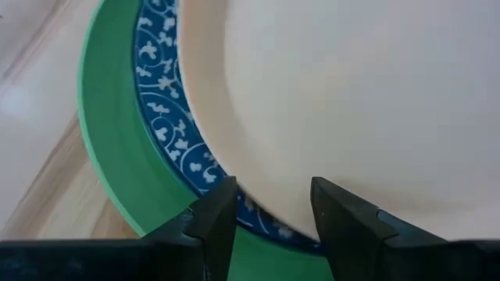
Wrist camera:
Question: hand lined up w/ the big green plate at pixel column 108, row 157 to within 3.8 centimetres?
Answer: No.

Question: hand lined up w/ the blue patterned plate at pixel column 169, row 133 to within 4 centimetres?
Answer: No.

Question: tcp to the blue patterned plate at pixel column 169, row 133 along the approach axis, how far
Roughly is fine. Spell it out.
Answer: Two centimetres.

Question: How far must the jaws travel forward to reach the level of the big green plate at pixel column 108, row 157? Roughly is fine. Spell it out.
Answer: One centimetre.

